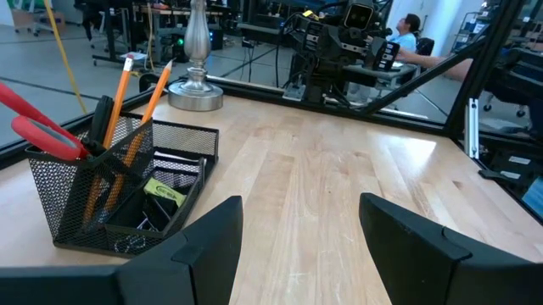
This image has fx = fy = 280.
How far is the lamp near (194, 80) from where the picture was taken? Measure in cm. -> I'd say 62.3 cm.
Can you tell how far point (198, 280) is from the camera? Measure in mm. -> Maybe 62 mm.
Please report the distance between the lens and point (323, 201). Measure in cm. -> Maybe 37.3 cm.
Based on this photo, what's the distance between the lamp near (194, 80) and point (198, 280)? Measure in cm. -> It comes to 61.7 cm.
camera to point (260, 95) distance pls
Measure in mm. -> It's roughly 732 mm from the lens.
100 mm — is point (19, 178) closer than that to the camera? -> nope
